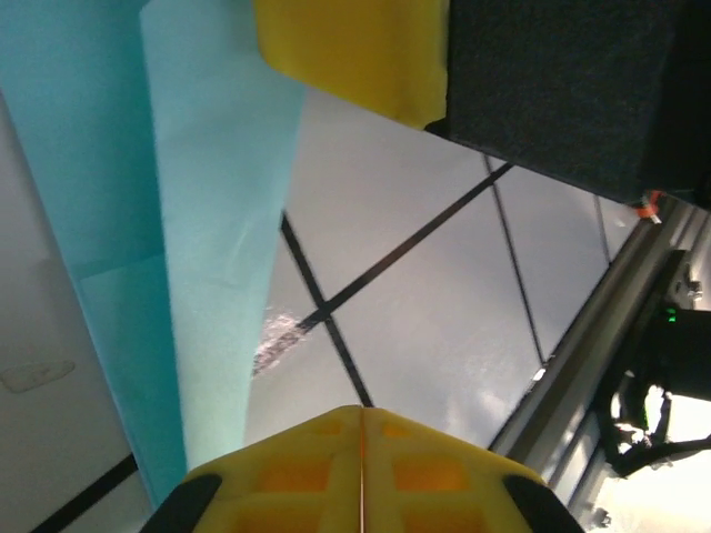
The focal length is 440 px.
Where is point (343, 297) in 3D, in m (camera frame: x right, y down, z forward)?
(-0.003, 0.008, 0.132)

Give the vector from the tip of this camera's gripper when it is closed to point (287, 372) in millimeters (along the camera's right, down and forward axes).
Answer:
(-19, -6, 26)

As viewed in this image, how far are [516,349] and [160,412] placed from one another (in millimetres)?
156

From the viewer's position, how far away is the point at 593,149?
0.208ft

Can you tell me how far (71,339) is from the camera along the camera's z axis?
0.283ft

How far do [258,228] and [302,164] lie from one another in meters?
0.023

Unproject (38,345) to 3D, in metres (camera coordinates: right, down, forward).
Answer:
(-0.060, 0.015, 0.083)

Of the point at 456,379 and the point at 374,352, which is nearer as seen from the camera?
the point at 374,352

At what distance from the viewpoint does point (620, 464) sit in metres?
0.276

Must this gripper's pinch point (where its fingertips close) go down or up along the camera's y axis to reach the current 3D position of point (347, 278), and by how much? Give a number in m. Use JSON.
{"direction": "up", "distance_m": 0.031}

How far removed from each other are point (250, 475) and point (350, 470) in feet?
0.048

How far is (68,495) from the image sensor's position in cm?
8.7

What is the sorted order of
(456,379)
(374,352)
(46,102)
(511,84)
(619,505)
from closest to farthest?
(511,84)
(46,102)
(374,352)
(456,379)
(619,505)

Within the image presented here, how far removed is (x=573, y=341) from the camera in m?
0.241

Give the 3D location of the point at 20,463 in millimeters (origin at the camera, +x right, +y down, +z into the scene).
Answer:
(-62, 36, 81)

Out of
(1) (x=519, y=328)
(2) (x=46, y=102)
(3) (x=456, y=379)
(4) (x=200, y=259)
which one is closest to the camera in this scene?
(2) (x=46, y=102)

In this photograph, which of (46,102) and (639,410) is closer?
(46,102)

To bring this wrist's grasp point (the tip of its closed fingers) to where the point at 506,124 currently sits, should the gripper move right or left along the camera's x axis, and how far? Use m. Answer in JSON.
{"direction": "right", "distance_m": 0.020}

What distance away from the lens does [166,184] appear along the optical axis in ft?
0.319

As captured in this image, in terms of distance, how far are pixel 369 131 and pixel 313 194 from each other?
0.100ft

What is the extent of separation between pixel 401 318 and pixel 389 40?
10.1 cm

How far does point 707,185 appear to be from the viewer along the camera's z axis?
0.073 m

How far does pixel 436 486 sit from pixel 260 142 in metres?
0.088

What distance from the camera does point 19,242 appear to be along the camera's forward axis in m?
0.080

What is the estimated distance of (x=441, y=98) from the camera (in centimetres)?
6.2

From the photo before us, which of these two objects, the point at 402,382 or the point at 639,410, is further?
the point at 639,410

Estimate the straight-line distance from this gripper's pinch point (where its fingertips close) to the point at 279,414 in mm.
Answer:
33
